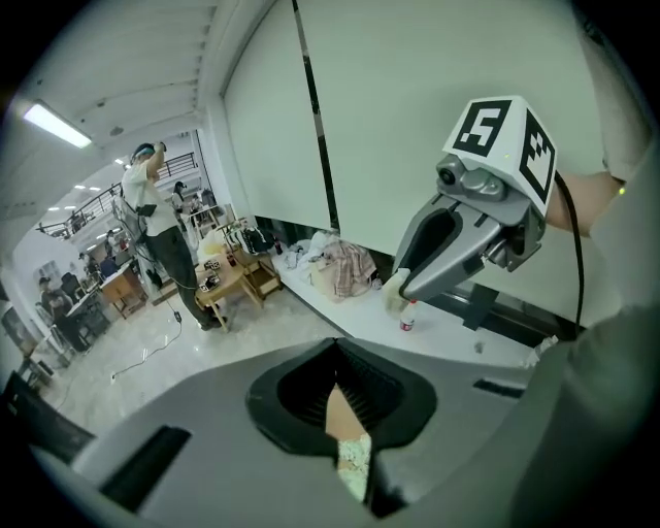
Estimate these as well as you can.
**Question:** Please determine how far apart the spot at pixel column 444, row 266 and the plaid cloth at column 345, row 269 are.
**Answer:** 73.9 cm

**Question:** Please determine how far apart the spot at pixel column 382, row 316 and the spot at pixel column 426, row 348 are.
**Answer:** 28.6 cm

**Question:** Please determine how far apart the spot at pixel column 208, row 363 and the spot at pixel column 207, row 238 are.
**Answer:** 238.8 cm

